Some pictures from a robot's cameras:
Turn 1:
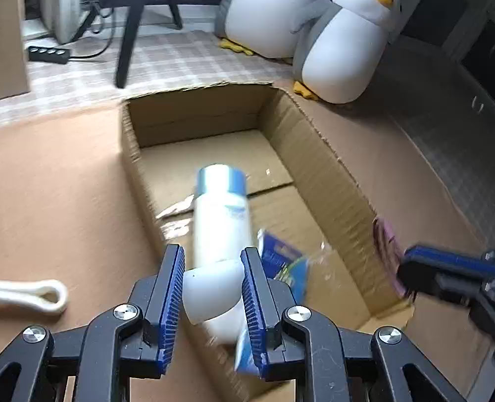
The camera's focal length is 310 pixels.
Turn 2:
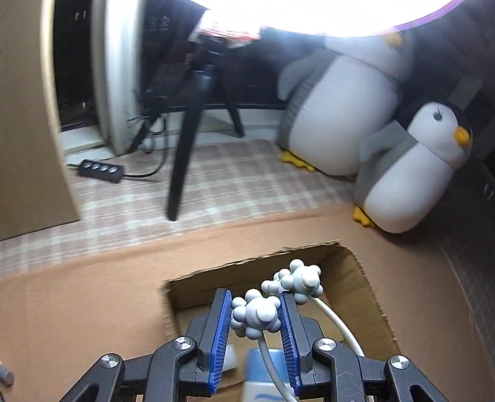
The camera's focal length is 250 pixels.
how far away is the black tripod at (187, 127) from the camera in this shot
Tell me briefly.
239 mm, roughly.
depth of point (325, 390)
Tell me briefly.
Maybe 57 mm.
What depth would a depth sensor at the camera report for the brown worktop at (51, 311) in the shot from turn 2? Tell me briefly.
The camera is 169 mm from the brown worktop at (51, 311) in the shot from turn 2.
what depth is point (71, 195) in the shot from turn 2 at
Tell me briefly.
Roughly 218 mm.
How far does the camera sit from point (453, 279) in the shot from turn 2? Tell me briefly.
It's 313 mm away.
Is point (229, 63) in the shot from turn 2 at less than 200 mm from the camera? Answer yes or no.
No
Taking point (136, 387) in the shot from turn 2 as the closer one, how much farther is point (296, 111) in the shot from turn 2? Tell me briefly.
About 286 mm further away.
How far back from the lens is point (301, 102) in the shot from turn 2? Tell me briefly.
Roughly 333 mm.
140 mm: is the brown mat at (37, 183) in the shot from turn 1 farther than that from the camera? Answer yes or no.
Yes
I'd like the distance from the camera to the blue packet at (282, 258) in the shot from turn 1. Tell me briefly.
Somewhere near 245 mm.
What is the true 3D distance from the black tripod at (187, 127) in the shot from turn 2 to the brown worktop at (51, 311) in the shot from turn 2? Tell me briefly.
About 234 mm.
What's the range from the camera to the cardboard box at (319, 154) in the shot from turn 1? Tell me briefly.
The depth is 292 mm.
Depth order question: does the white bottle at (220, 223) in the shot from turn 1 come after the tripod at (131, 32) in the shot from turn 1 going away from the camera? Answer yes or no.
No
